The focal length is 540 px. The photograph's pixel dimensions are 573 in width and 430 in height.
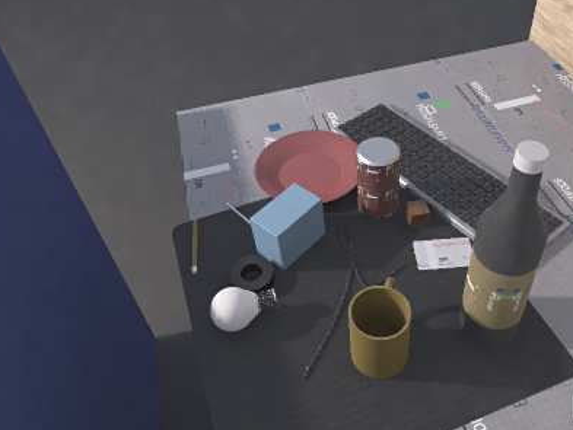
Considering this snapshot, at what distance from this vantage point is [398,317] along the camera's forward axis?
0.690 metres

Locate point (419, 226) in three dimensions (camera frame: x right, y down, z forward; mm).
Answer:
(210, 18, 844)

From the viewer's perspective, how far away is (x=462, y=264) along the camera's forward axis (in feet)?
2.577

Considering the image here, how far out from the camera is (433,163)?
914mm

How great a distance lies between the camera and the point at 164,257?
1.898m

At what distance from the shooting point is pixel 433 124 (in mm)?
1012

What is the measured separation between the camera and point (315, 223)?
822 mm

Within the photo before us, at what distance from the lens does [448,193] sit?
86.4cm

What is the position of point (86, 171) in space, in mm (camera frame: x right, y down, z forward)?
(-799, -181, 2257)

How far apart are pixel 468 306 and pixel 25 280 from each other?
0.662 meters

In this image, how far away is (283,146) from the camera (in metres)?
0.991

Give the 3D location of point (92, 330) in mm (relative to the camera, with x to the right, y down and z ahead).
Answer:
(-384, 227, 1141)

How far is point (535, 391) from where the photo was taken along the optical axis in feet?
2.130
